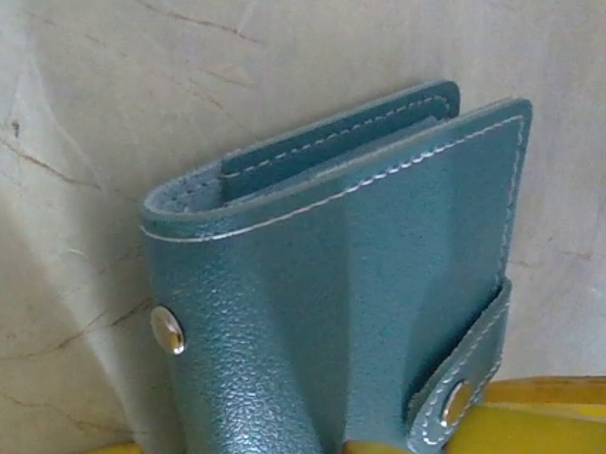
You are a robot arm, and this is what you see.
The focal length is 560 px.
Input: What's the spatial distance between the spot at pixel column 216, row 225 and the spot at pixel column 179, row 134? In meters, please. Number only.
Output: 0.024
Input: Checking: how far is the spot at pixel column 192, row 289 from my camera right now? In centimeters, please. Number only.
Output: 6.3
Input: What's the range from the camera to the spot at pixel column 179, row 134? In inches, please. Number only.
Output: 3.1
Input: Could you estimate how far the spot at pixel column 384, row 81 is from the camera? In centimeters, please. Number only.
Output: 10.6
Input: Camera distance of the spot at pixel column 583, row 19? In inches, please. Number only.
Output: 6.1
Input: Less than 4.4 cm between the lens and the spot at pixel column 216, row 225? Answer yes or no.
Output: No.
